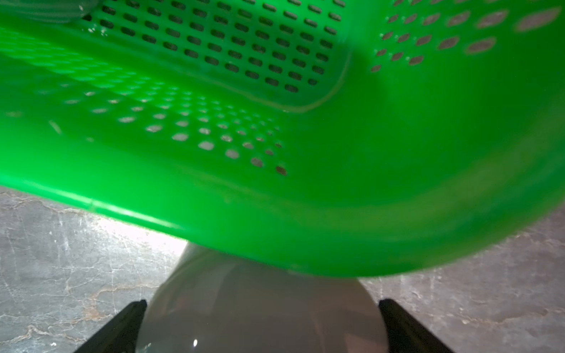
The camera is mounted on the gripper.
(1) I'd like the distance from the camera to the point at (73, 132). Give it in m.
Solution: 0.050 m.
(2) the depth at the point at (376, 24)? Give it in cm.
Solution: 13.1 cm.
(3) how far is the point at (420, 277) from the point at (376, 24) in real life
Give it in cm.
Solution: 15.3 cm.
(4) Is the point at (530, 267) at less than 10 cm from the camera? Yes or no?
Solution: No.
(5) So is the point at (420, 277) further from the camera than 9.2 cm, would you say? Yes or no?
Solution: Yes.
